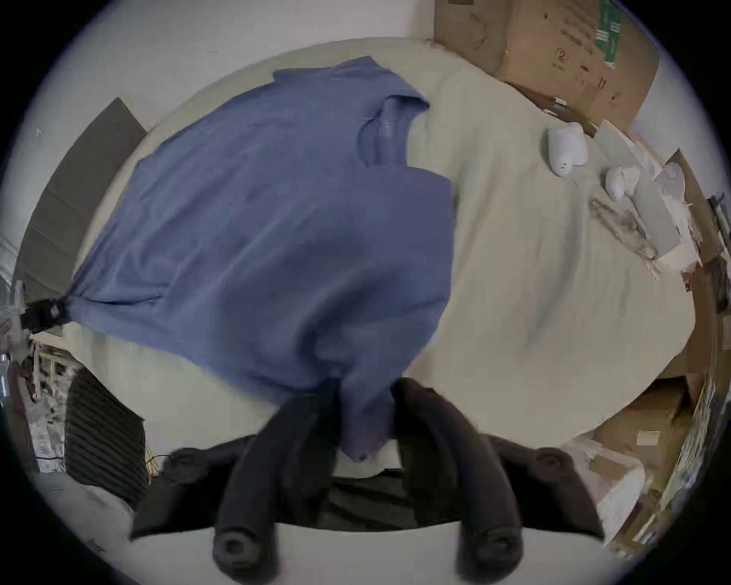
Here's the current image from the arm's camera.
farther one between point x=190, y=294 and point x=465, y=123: point x=465, y=123
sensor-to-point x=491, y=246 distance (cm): 12.9
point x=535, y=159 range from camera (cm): 15.8
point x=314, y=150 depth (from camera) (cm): 15.8
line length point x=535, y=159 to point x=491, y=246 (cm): 15.7
